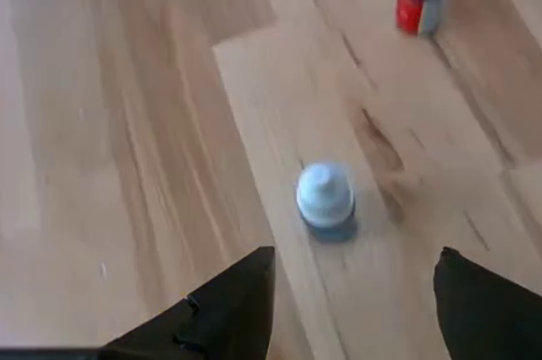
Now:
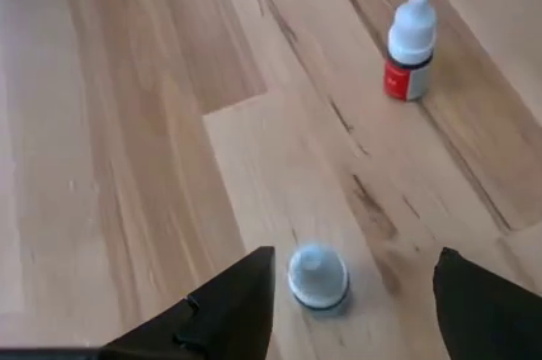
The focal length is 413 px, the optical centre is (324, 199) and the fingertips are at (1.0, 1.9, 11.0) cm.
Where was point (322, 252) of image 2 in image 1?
[329, 171]
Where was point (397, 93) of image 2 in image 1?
[409, 27]
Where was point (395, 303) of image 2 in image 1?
[398, 232]
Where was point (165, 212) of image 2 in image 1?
[176, 142]
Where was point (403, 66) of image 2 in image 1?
out of view
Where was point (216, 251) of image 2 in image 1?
[226, 183]
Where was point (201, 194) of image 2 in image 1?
[211, 126]
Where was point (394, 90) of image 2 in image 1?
[405, 24]
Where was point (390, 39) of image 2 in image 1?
out of view
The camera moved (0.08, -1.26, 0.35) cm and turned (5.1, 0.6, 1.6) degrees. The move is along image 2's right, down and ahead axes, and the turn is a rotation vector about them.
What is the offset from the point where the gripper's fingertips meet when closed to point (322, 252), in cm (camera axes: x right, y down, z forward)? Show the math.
Match in image 1: (329, 171)
Lens distortion: small
With the camera's turn undone = (329, 171) rotated by (-5.1, -0.6, -1.6) degrees = (324, 208)
Shift in y = 208 − 252 = -44 px
Pixels from centre = 208 − 199 = 9 px
Depth = (focal length × move down − pixels from centre × move ahead) / shift = (413 × (-1.26) − 9 × 0.35) / (-44) = (-520.38 − 3.15) / (-44) = -523.53 / (-44) = 11.9 cm
Right of the camera = (x − centre x) × depth / focal length = (322 − 324) × 11.9 / 413 = -0.1 cm
Down from the camera = (y − centre y) × depth / focal length = (252 − 199) × 11.9 / 413 = 1.5 cm
From the fingertips = (right, down, depth) − fingertips = (-0.1, 1.5, 11.9) − (1.0, 1.9, 11.0) = (-1.1, -0.4, 0.9) cm
Is that point where the fingertips would close? maybe
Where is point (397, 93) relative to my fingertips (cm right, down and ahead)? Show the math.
Match in image 1: (409, 27)
Lens distortion: small
With the camera's turn undone = (409, 27) rotated by (-5.1, -0.6, -1.6) degrees = (398, 67)
Shift in y = 67 − 93 = -26 px
Pixels from centre = 67 − 199 = -132 px
Depth = (focal length × move down − pixels from centre × move ahead) / shift = (413 × (-1.26) − (-132) × 0.35) / (-26) = (-520.38 − (-46.2)) / (-26) = -474.18 / (-26) = 18.2 cm
Right of the camera = (x − centre x) × depth / focal length = (397 − 324) × 18.2 / 413 = 3.2 cm
Down from the camera = (y − centre y) × depth / focal length = (93 − 199) × 18.2 / 413 = -4.7 cm
From the fingertips = (right, down, depth) − fingertips = (3.2, -4.7, 18.2) − (1.0, 1.9, 11.0) = (2.2, -6.6, 7.2) cm
Is that point where the fingertips would close? no
